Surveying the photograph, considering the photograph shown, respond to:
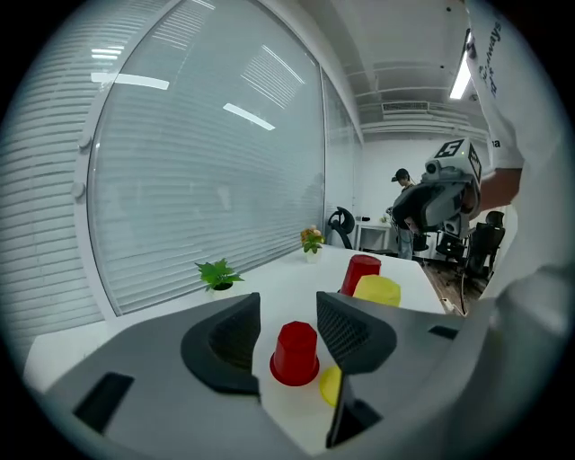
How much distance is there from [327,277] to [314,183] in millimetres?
583

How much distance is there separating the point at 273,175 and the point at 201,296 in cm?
48.9

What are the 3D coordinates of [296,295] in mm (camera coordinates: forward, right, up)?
(341, 19, -182)

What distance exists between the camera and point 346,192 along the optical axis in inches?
56.71

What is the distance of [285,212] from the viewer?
62.1cm

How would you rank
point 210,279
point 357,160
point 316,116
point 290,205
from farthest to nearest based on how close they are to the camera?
point 357,160 → point 316,116 → point 290,205 → point 210,279

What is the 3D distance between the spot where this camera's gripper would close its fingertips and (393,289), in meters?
0.105

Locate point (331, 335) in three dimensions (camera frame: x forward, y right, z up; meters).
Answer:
(0.076, 0.029, -0.074)

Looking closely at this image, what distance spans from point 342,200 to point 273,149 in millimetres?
1038

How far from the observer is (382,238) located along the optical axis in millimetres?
2584

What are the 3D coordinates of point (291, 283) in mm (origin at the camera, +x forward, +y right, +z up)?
(400, 8, -173)

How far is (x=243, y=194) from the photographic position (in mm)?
432

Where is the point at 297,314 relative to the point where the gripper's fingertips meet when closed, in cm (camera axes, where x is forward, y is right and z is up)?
(15.8, 1.2, -14.0)

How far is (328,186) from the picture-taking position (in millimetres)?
973

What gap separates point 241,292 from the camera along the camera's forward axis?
1.094ft

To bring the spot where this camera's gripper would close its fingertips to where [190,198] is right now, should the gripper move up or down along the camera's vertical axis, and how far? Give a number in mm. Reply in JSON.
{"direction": "up", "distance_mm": 131}

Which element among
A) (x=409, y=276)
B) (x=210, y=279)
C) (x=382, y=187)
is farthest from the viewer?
(x=382, y=187)

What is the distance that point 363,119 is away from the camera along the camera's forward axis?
2316 mm

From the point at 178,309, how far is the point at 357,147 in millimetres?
2671

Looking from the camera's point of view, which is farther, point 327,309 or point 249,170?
point 249,170

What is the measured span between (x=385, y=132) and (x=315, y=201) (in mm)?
3143

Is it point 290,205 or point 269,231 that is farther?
point 290,205

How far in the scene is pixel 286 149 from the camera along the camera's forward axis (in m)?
0.570

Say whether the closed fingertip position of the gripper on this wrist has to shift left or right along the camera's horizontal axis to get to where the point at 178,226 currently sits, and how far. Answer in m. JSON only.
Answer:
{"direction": "left", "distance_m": 0.286}

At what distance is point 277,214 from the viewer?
1.903 ft

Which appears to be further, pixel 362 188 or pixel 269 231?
pixel 362 188

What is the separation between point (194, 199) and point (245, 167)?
20.1cm
